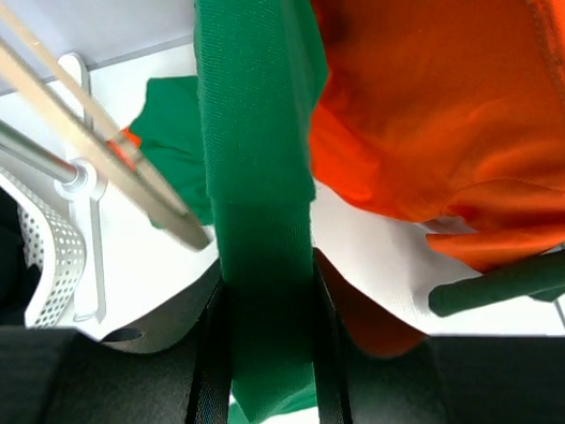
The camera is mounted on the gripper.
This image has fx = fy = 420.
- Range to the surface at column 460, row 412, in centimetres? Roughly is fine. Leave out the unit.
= 3
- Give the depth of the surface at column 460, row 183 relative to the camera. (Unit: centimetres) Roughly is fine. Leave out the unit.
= 35
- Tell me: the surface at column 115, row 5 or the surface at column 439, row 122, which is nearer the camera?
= surface at column 439, row 122
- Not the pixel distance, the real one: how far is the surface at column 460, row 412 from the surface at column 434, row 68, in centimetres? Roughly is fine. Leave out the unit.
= 31
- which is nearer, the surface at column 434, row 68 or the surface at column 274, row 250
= surface at column 274, row 250
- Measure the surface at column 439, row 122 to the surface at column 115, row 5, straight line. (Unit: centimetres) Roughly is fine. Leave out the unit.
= 42
